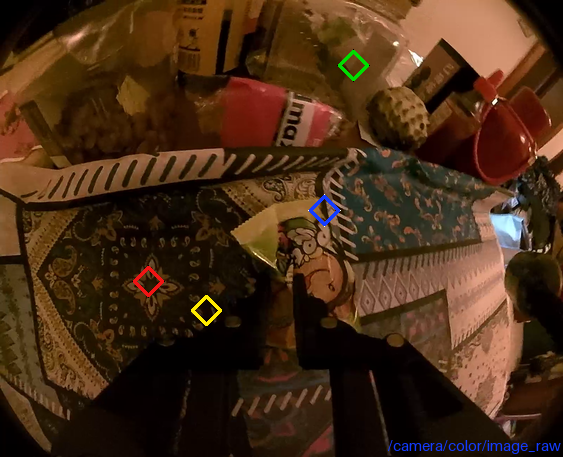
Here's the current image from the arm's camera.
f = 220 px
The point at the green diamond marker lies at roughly 16 cm from the camera.
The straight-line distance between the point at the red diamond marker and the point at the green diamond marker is 25 cm.
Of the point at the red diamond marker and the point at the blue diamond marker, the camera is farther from the point at the blue diamond marker.
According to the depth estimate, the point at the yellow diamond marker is 11 cm from the camera.
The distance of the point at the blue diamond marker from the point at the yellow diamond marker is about 11 cm.
